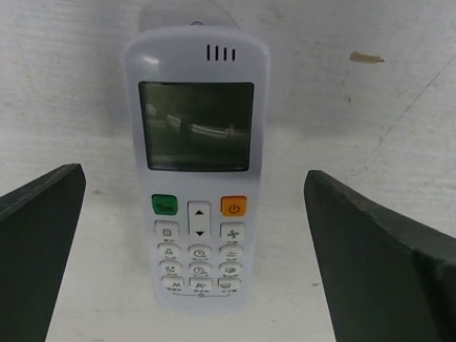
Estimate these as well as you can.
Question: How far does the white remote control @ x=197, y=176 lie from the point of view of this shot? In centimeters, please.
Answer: 14.9 cm.

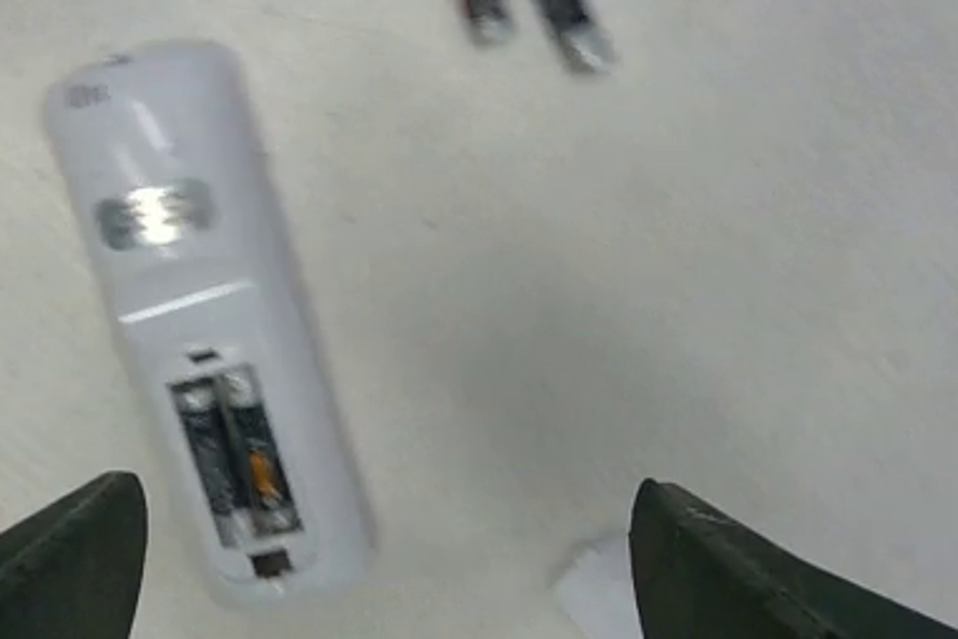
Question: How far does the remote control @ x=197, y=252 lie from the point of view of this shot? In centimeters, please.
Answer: 22.6 cm.

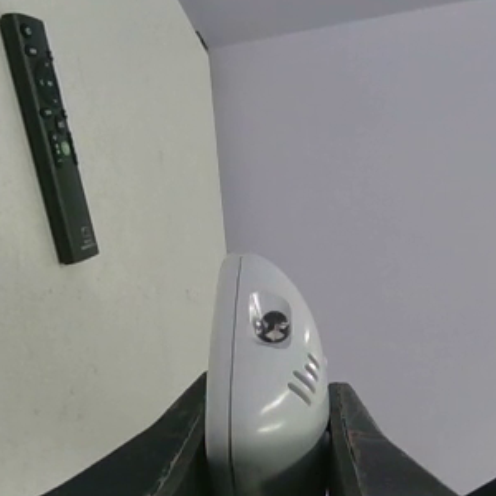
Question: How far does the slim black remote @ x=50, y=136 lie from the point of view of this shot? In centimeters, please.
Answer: 39.5 cm.

